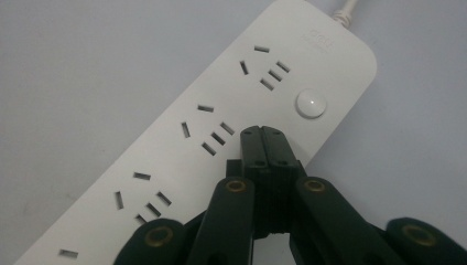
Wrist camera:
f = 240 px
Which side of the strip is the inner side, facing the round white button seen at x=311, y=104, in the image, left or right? right
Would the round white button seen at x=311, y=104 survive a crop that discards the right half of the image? no
